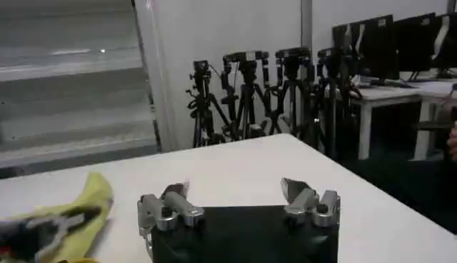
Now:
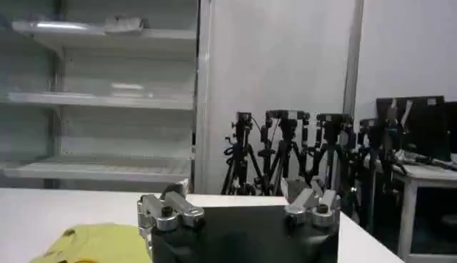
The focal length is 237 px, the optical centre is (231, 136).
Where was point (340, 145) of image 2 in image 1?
[300, 80]
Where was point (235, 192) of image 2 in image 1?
[206, 143]
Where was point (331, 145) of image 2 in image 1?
[292, 81]
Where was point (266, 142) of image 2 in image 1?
[228, 88]
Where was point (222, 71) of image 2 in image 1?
[168, 17]
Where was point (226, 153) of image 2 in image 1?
[189, 107]
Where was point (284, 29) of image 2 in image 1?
out of view
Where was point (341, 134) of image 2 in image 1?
[300, 68]
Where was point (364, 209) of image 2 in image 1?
[327, 137]
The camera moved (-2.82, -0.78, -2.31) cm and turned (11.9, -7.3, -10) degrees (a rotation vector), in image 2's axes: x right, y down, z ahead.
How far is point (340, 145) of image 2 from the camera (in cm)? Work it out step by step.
In image 1: (300, 80)
Lens distortion: small
Corrected for the turn = (300, 80) rotated by (-11.9, 7.3, 10) degrees = (337, 144)
Disparity in x = 337 - 340 = -3 px, too small to triangulate
Depth ~ 138.0 cm
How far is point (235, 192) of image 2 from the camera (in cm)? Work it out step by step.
In image 1: (206, 143)
Lens distortion: small
Corrected for the turn = (206, 143) rotated by (-11.9, 7.3, 10) degrees = (231, 191)
Disparity in x = 231 - 235 = -4 px, too small to triangulate
Depth ~ 126.4 cm
